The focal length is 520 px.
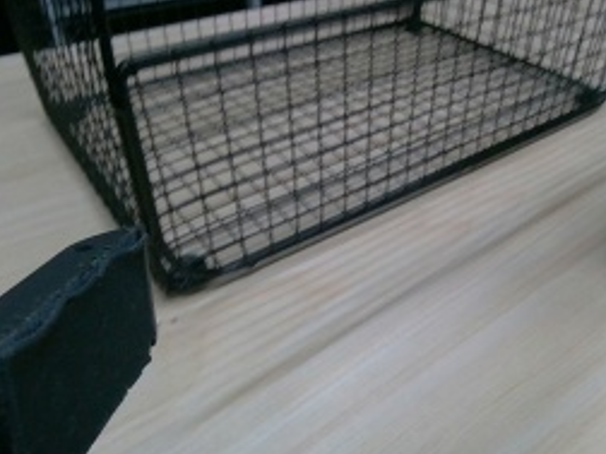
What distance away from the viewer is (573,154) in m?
0.303

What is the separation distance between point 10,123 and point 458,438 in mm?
334

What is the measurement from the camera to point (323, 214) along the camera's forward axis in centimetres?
26.4

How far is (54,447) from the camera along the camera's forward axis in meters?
0.066

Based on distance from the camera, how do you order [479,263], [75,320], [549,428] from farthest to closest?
[479,263]
[549,428]
[75,320]

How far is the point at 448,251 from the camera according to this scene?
241 mm

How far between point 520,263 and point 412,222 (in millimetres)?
56

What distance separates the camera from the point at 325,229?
252mm

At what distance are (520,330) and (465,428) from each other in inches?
2.05

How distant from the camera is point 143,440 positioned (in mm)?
178

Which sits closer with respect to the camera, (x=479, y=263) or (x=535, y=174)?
(x=479, y=263)

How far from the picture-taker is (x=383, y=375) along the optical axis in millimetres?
191

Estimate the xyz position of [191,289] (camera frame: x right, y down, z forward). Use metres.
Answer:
(-0.047, 0.027, 0.231)

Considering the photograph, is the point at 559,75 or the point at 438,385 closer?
the point at 438,385

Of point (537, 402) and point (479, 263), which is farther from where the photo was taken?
point (479, 263)

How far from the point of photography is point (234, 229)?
258 millimetres

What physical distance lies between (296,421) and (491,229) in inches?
5.37

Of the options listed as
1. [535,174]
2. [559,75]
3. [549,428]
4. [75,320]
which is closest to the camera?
[75,320]

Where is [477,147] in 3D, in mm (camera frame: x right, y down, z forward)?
(107, -48, 308)

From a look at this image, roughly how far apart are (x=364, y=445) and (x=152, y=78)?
324 millimetres

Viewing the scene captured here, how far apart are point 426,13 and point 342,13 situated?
379 mm

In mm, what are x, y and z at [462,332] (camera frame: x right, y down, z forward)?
(64, 42, 204)

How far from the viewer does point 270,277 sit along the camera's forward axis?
0.235m
